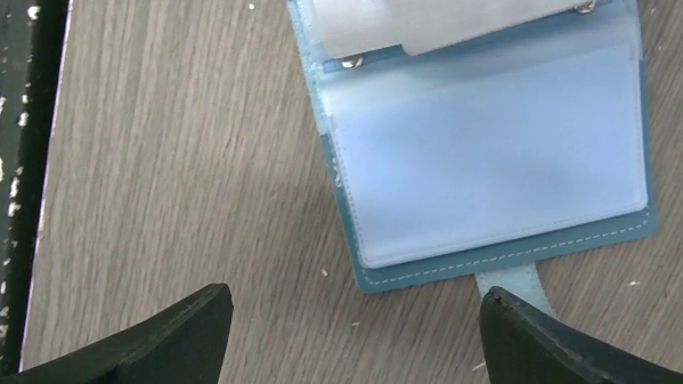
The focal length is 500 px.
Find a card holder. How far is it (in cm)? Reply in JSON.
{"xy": [482, 133], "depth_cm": 15.4}
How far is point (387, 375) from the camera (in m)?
0.19
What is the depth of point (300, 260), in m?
0.18
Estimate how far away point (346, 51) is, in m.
0.15
